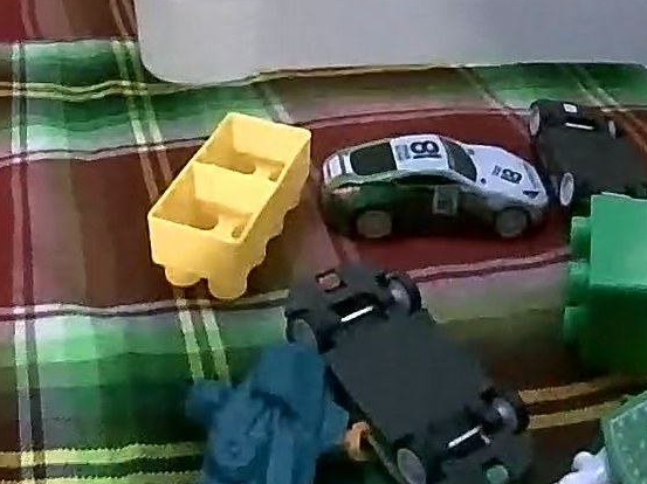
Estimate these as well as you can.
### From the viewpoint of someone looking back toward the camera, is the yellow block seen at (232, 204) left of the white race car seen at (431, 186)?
no

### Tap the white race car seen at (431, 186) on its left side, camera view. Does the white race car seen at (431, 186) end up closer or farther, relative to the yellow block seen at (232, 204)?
farther

